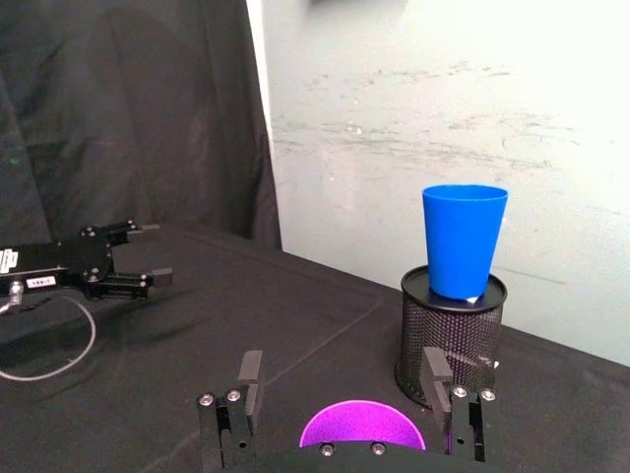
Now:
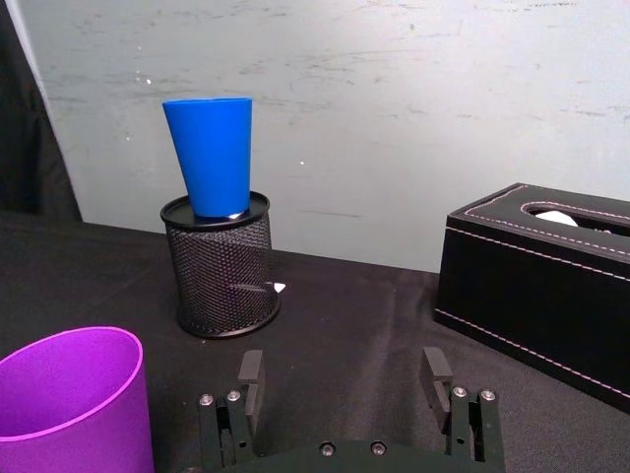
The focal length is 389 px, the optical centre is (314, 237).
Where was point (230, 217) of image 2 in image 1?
[467, 300]
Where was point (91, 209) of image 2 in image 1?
[290, 237]
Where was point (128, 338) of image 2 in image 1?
[405, 420]
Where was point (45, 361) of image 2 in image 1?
[336, 420]
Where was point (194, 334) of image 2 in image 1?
[411, 398]
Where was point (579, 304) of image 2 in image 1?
out of view
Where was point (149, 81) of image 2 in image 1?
[359, 131]
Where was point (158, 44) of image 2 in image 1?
[373, 100]
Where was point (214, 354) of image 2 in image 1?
[433, 425]
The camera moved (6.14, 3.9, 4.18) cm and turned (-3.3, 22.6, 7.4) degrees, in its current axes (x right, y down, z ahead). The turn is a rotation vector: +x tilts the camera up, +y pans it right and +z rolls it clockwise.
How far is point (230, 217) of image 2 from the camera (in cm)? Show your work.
Match in image 1: (467, 300)
Lens distortion: small
Corrected for the turn = (467, 300) rotated by (3.3, -22.6, -7.4) degrees = (311, 264)
Disparity in x = 311 - 230 = 81 px
Pixels from centre = 311 - 314 = -3 px
Depth = (focal length × move right - pixels from centre × move ahead) / disparity = (389 × 6.14 - (-3) × 4.18) / 81 = (2388.46 - (-12.54)) / 81 = 2401 / 81 = 29.6 cm
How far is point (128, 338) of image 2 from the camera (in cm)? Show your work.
Match in image 1: (405, 420)
Lens distortion: small
Corrected for the turn = (405, 420) rotated by (3.3, -22.6, -7.4) degrees = (270, 387)
Disparity in x = 270 - 128 = 142 px
Pixels from centre = 270 - 314 = -44 px
Depth = (focal length × move right - pixels from centre × move ahead) / disparity = (389 × 6.14 - (-44) × 4.18) / 142 = (2388.46 - (-183.92)) / 142 = 2572.38 / 142 = 18.1 cm
